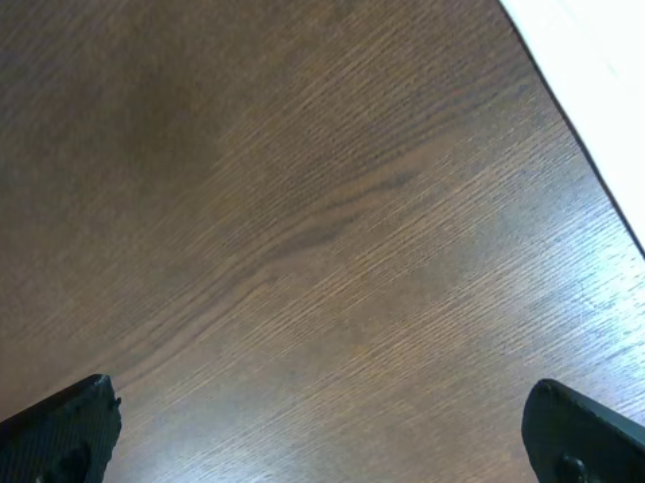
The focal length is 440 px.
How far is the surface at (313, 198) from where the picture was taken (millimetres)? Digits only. 249
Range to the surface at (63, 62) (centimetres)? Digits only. 25.0
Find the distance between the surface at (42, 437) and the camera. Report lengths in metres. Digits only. 0.070
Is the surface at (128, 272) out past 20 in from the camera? No
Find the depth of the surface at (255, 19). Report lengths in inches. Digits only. 9.1
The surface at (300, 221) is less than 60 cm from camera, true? Yes
